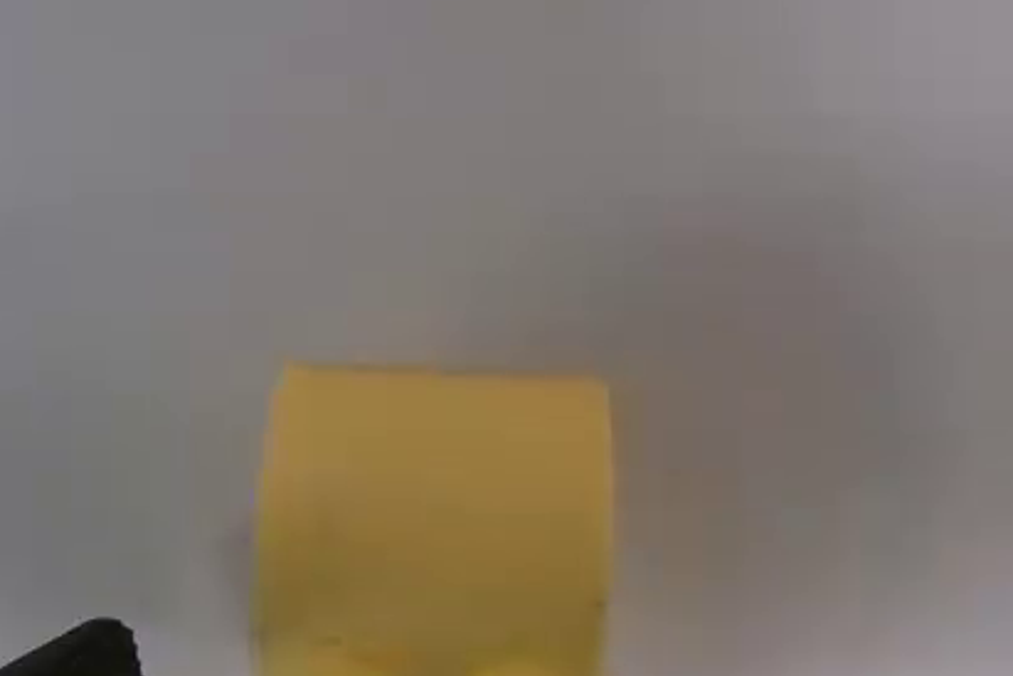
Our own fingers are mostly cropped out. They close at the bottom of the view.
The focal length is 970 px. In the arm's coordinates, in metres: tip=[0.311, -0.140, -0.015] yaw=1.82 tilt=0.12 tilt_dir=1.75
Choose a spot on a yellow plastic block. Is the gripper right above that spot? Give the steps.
Yellow plastic block: pixel (432, 509)
Spot straight below the gripper: (610, 669)
Error right in the image ≈ -0.015 m
Error up in the image ≈ 0.022 m
Image right, in the arm's axes = (cos(yaw), sin(yaw)) = (cos(1.82), sin(1.82)) = (-0.247, 0.969)
Image up, in the arm's axes = (-sin(yaw), cos(yaw)) = (-0.969, -0.247)
Move = error right × image right + error up × image up = -0.015 × (-0.247, 0.969) + 0.022 × (-0.969, -0.247) = (-0.018, -0.020) m
New position = tip + move = (0.311, -0.140) + (-0.018, -0.020) = (0.293, -0.160) m
Length of the move = √((-0.018)² + (-0.020)²) = 0.027 m
Lined up (within 0.02 m)? 0.027 ≥ 0.02, so no
